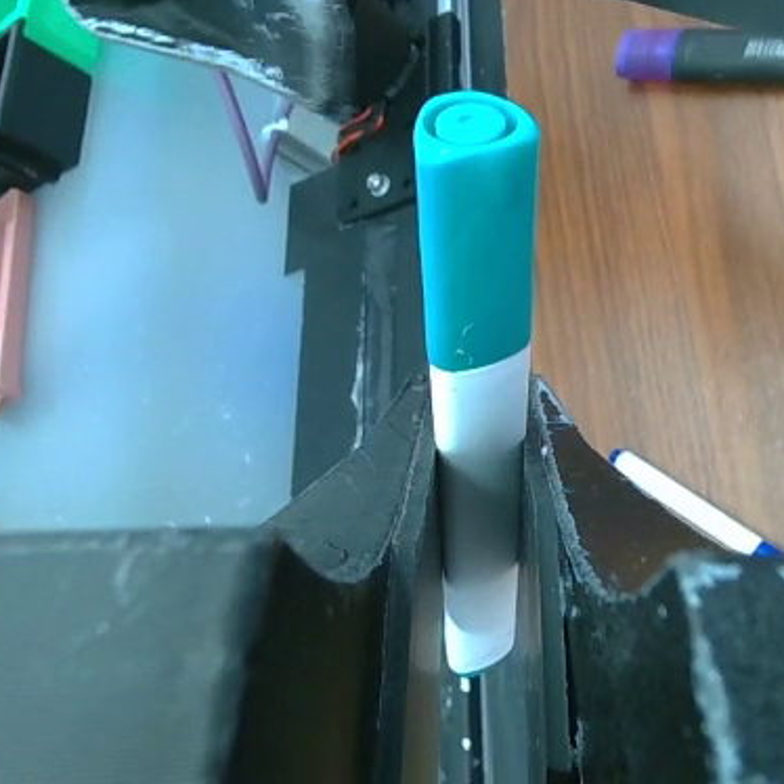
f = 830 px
What depth does the camera see the teal cap located at (476, 143) at? In inches, please. Round it.
3 inches
